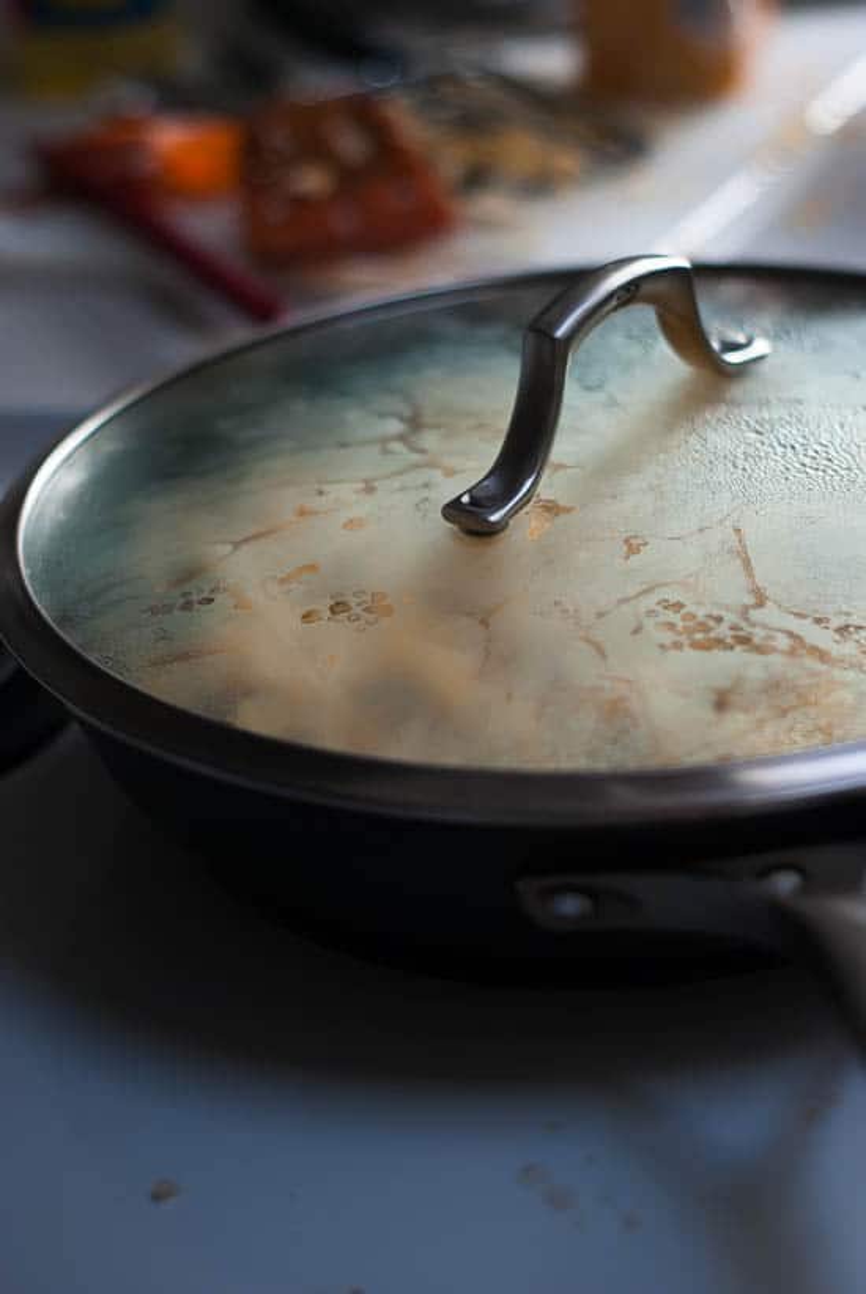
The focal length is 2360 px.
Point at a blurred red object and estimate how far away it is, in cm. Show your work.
Location: (148, 214)
Endpoints: (41, 142), (281, 315)
Size in pixels = √((281 - 41)² + (315 - 142)²) = 296 px
Real size ≈ 13.6 cm
Distance = focal length × real size / size in pixels = 2360 × 13.6 / 296 = 108.4 cm
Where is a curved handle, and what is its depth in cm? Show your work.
Location: (553, 373)
Endpoints: (443, 515), (688, 269)
Size in pixels = √((688 - 443)² + (515 - 269)²) = 347 px
Real size ≈ 9.6 cm
Distance = focal length × real size / size in pixels = 2360 × 9.6 / 347 = 65.3 cm
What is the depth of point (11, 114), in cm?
131.9
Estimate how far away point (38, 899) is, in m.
0.691
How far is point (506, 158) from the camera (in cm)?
112.3
